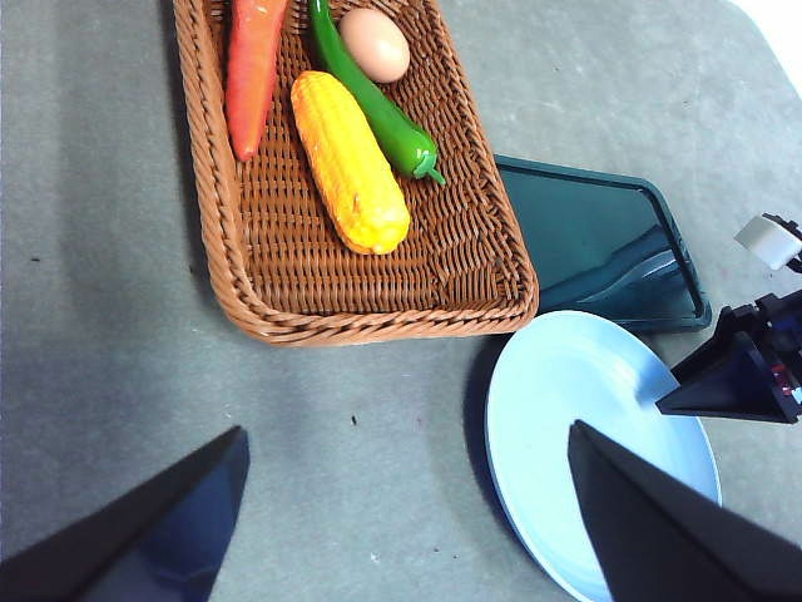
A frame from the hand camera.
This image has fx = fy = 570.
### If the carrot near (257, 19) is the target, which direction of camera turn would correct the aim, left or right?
Left

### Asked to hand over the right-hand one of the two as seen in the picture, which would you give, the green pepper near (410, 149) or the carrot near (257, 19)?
The green pepper

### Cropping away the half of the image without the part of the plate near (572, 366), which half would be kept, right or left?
Right

